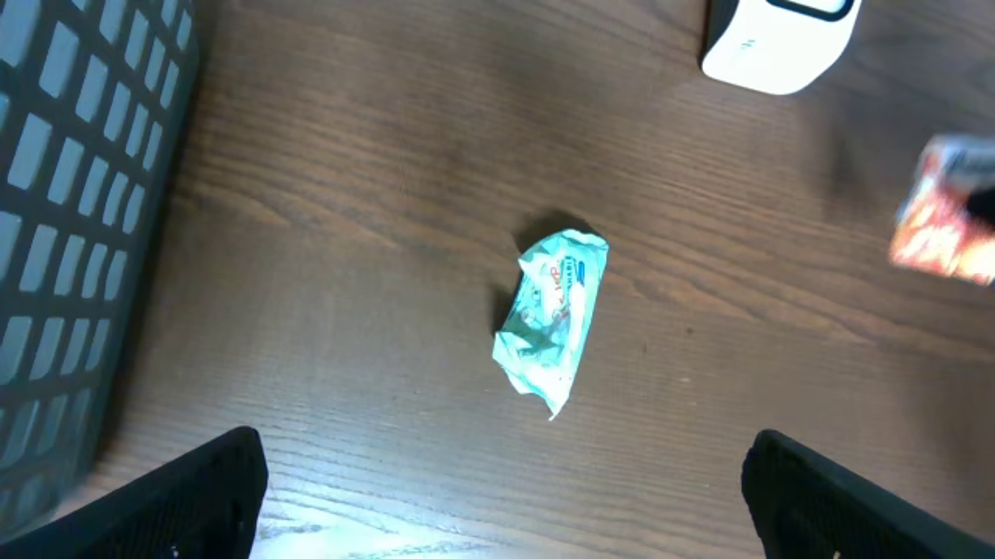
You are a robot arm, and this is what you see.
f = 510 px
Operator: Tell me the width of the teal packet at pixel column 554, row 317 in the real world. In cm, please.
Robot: 5.3cm
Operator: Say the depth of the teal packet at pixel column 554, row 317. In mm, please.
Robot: 324mm
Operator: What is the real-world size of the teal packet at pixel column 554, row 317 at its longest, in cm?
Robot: 11.3cm
